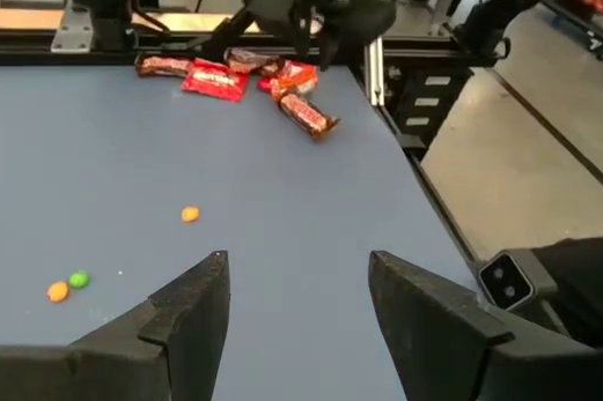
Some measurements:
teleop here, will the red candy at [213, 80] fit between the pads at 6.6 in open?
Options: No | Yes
Yes
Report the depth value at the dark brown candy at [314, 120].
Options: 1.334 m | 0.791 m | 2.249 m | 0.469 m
0.469 m
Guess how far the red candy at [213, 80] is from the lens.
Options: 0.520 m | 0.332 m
0.520 m
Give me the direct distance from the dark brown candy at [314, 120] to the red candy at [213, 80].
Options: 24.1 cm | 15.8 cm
15.8 cm
